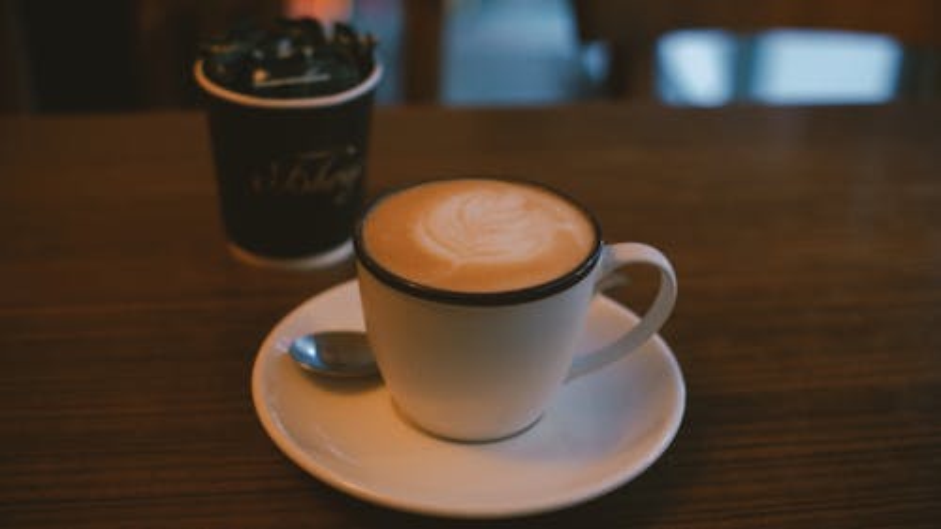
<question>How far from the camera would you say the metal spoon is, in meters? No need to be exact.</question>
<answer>~0.63 m.</answer>
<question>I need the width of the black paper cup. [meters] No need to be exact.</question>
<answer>~0.07 m.</answer>
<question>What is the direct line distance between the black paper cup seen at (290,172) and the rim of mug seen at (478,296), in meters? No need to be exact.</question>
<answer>~0.18 m.</answer>
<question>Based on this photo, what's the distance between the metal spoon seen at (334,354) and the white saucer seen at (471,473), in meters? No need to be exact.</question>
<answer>~0.09 m.</answer>
